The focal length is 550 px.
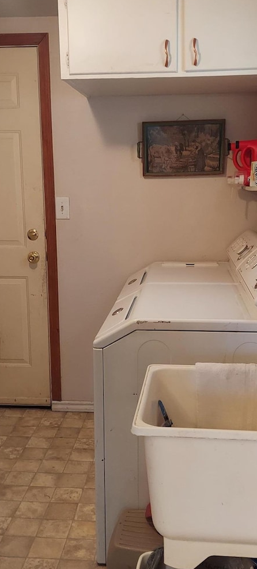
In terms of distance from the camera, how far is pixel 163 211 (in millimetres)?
2938

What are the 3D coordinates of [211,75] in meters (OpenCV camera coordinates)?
(0.34, -0.86, 2.25)

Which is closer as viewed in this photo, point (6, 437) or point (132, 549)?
point (132, 549)

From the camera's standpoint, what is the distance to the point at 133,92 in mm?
2722

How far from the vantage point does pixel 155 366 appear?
148 cm

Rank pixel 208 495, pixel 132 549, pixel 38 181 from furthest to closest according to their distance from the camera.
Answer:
pixel 38 181 > pixel 132 549 > pixel 208 495

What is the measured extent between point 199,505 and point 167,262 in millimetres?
1828

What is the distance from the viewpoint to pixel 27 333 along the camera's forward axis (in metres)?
3.20

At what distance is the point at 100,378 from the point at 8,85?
73.8 inches

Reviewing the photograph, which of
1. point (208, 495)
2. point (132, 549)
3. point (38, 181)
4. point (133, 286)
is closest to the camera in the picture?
point (208, 495)

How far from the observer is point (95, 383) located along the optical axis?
1837 millimetres

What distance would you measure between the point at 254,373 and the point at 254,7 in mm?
1516

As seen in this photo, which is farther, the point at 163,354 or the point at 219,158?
the point at 219,158

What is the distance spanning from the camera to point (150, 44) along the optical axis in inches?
88.3

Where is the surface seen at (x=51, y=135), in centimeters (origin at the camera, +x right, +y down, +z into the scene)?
(-41, -79, 295)

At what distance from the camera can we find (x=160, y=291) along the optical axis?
221 centimetres

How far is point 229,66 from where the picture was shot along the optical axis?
222 cm

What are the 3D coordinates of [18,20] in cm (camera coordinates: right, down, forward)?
(-57, -137, 287)

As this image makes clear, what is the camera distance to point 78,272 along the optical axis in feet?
10.0

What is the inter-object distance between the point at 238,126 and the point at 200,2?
747 millimetres

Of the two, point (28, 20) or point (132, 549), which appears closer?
point (132, 549)

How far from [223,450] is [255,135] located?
80.9 inches

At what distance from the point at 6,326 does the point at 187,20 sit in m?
1.90
